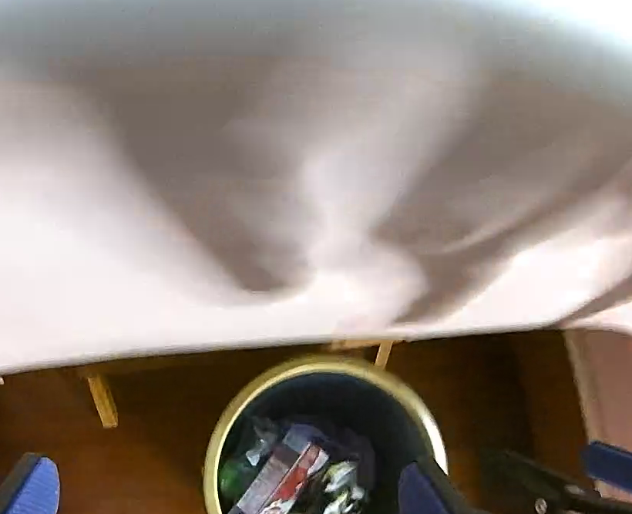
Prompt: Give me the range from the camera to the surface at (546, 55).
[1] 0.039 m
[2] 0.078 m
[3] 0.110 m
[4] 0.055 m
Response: 2

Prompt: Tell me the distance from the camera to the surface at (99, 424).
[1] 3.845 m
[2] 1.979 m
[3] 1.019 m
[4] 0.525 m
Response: 4

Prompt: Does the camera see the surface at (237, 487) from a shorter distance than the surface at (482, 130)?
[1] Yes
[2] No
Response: 2

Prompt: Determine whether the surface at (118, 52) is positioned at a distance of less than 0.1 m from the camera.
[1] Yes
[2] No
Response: 1

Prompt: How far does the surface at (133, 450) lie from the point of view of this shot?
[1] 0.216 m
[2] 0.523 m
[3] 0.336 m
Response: 2

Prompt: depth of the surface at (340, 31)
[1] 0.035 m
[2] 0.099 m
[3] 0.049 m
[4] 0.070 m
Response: 4

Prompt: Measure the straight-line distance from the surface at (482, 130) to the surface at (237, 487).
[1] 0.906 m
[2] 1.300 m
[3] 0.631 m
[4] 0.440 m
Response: 4

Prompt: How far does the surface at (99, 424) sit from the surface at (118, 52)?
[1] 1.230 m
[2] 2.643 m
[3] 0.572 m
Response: 3

